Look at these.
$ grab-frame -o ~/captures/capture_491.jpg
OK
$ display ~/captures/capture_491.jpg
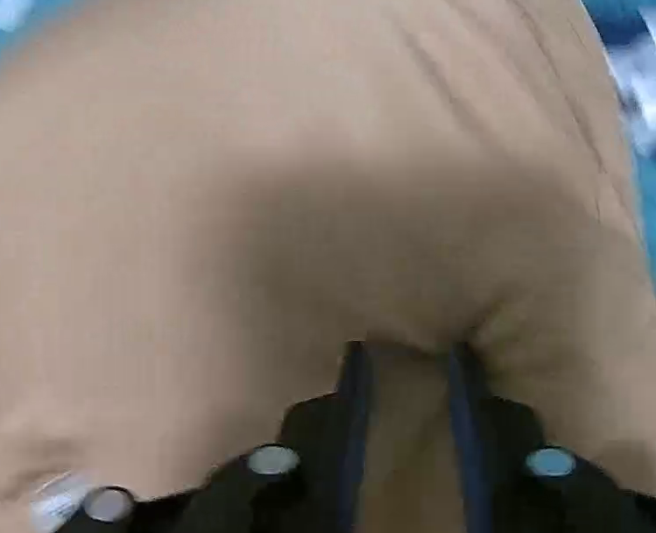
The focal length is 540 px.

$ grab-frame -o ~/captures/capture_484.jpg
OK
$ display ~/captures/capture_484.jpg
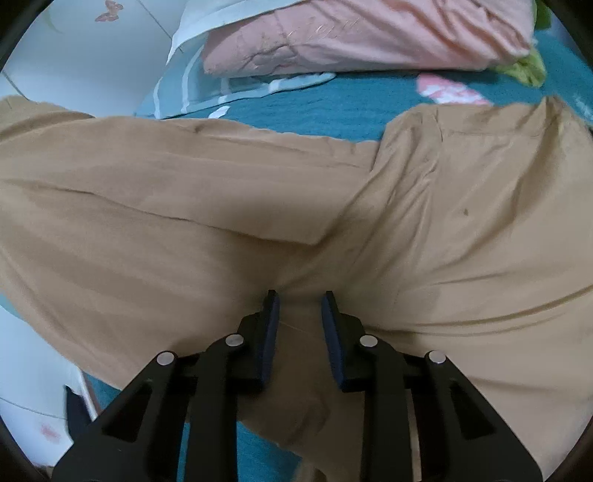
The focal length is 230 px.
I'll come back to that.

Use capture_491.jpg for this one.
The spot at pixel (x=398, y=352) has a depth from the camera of 11.5 cm.
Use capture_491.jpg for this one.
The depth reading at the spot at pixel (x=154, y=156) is 13.6 cm.
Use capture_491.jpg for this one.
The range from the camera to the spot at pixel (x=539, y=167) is 10.7 cm.
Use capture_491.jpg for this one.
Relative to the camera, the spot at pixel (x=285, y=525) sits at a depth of 7.2 cm.
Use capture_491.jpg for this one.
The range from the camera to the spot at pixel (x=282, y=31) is 12.9 cm.
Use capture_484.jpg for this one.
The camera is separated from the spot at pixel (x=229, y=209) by 13.2 cm.
